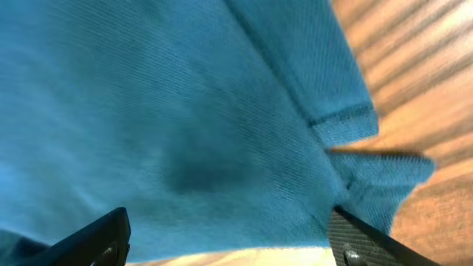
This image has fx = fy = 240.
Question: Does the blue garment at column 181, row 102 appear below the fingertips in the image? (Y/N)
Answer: N

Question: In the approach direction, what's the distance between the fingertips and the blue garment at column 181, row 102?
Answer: ~8 millimeters

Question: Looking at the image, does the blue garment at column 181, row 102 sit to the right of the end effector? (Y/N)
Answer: N

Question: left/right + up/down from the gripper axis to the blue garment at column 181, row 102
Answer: left by 18 millimeters, up by 46 millimeters

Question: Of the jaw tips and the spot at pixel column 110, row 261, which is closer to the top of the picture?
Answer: the jaw tips

